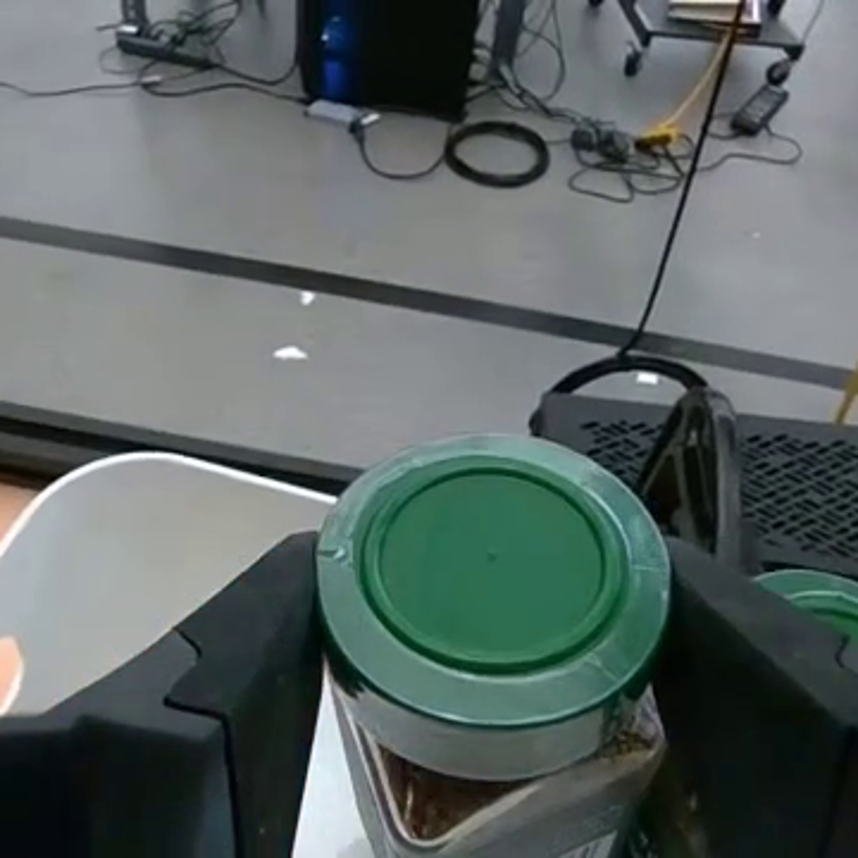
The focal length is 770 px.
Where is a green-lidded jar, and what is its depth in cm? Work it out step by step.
Location: (494, 568)
Opposite edges: (320, 607), (666, 607)
Apparent size = 666 - 320 = 346 px
Physical size: about 4.0 cm
Distance from the camera = focal length * physical size / apparent size = 770 * 4.0 / 346 = 8.9 cm
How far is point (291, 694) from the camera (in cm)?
7.5
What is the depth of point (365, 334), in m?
1.550
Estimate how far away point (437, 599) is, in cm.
9.0
